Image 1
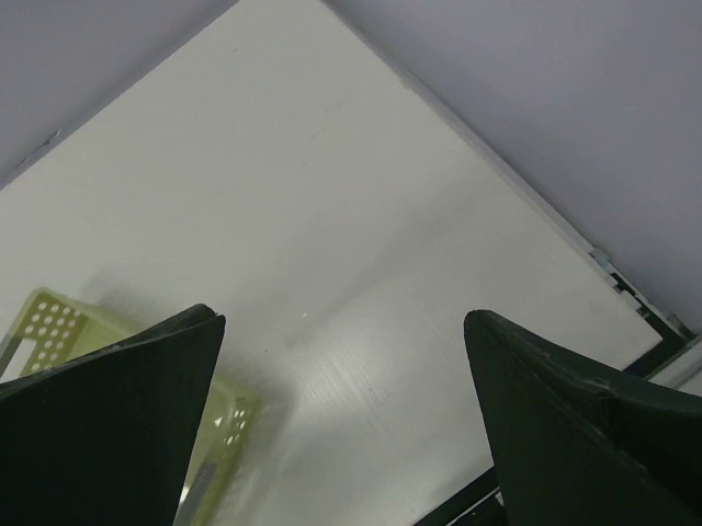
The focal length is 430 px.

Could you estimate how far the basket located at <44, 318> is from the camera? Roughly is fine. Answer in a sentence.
It's about 50 cm away.
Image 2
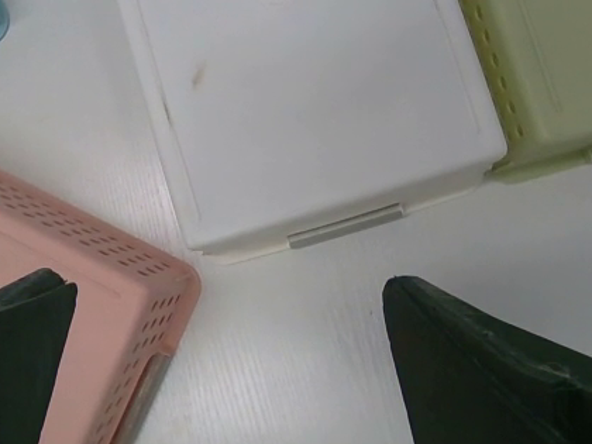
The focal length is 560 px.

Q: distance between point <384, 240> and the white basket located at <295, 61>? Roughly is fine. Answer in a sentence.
The distance is about 15 cm.
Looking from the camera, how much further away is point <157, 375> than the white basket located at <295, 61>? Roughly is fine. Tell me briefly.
8 cm, approximately.
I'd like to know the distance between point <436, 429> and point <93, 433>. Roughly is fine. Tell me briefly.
Roughly 28 cm in a straight line.
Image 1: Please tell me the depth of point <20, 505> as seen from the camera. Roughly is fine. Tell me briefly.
6 cm.
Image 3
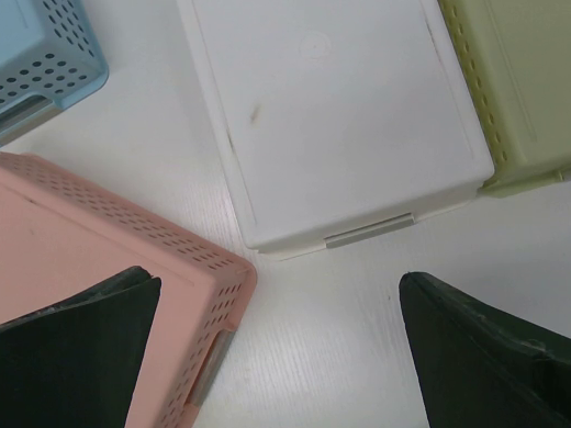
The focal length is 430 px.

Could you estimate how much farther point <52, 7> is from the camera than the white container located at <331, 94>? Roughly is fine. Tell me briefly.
Close to 7 cm.
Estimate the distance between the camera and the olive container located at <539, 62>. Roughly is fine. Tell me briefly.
Estimated at 31 cm.
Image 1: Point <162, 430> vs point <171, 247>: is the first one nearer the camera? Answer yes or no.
Yes.
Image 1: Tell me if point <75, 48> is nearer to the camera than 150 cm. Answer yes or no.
Yes.
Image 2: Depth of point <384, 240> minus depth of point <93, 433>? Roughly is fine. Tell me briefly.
Just about 7 cm.
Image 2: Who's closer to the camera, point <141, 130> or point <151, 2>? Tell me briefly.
Point <151, 2>, by the look of it.
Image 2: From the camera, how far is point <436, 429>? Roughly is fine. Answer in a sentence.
It's about 12 cm away.
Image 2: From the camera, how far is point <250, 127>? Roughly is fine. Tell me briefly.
Estimated at 32 cm.
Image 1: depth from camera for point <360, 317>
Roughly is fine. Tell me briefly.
47 cm, roughly.
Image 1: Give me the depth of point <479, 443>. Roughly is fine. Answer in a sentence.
Point <479, 443> sits about 41 cm away.
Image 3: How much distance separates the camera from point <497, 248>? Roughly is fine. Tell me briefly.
38 cm, roughly.
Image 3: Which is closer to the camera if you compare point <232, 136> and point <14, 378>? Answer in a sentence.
It looks like point <14, 378> is nearer.
